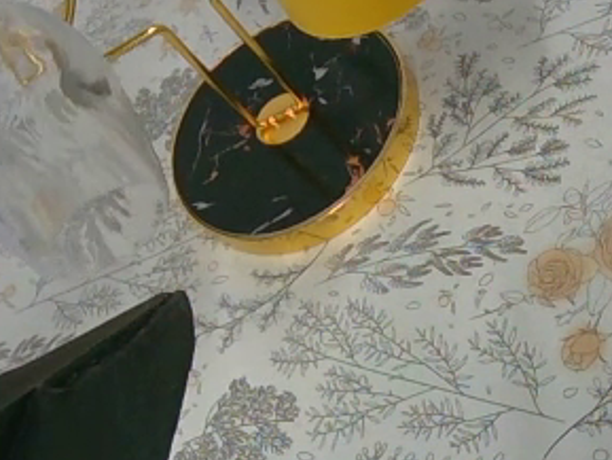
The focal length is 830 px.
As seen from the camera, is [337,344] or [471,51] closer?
[337,344]

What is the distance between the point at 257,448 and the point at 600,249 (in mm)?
196

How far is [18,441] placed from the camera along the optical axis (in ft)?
0.307

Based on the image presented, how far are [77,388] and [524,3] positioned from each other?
0.417 meters

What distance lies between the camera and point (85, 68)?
11.31 inches

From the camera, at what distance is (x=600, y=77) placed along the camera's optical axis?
0.418 meters

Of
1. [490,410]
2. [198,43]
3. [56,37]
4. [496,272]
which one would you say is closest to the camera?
[56,37]

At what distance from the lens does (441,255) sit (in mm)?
420

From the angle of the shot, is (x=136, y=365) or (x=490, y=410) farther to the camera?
(x=490, y=410)

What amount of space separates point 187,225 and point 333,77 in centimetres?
12.6

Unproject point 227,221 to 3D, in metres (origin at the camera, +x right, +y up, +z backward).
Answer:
(-0.042, 0.005, -0.474)

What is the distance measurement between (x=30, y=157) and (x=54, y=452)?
19.9 centimetres

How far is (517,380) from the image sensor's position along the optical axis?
373 mm

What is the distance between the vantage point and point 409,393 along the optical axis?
1.304 feet

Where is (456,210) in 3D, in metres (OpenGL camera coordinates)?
(0.078, 0.010, -0.427)

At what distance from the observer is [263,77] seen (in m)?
0.511

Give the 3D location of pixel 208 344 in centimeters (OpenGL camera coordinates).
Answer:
(-5.2, -6.2, -46.9)

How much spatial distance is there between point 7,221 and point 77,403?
0.202 m

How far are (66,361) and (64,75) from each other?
0.616 ft

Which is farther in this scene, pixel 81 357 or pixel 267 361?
pixel 267 361

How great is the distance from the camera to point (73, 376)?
10.8cm

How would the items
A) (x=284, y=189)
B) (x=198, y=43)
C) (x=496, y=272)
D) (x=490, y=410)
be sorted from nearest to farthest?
1. (x=490, y=410)
2. (x=496, y=272)
3. (x=284, y=189)
4. (x=198, y=43)

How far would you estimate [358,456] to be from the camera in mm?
397
